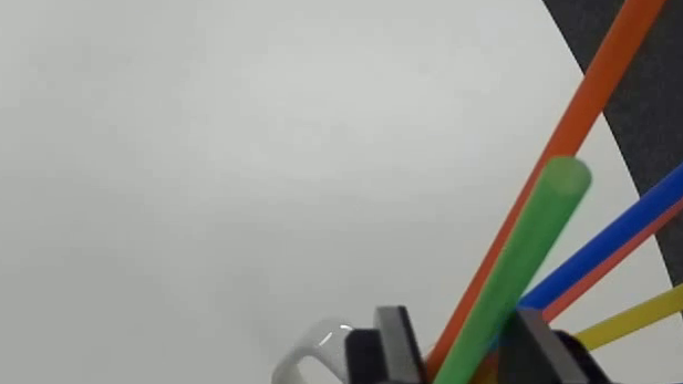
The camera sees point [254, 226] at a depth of 36.7 centimetres.
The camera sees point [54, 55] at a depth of 34.3 centimetres.
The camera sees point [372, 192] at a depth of 42.1 centimetres.
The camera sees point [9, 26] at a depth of 33.6 centimetres.
